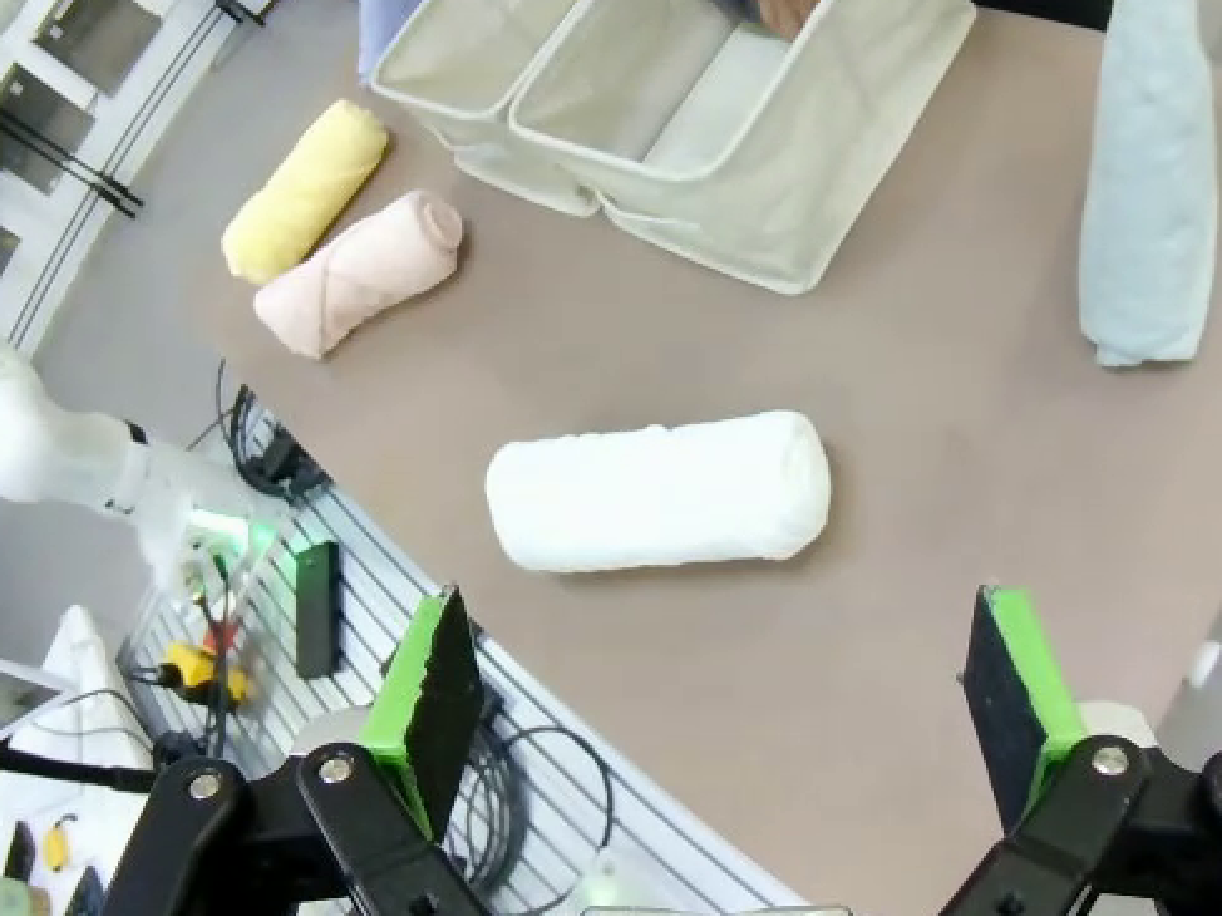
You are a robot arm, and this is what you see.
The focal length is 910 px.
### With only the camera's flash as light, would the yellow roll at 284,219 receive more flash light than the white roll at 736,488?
no

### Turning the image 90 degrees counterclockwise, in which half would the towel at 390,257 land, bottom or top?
bottom

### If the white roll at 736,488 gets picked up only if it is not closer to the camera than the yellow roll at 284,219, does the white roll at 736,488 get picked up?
no

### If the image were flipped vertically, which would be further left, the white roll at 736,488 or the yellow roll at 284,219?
the yellow roll

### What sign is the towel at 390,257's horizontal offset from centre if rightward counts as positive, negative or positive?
negative

